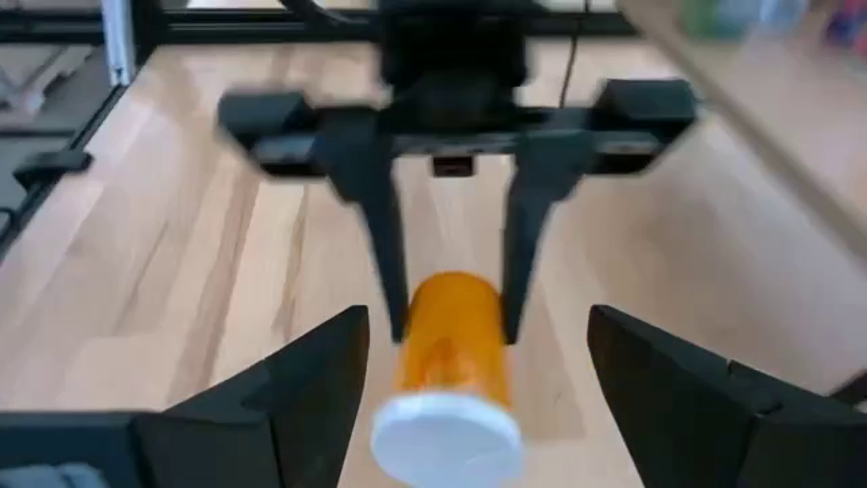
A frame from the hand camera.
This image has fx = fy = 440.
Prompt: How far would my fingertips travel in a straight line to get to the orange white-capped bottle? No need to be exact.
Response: Around 5 cm

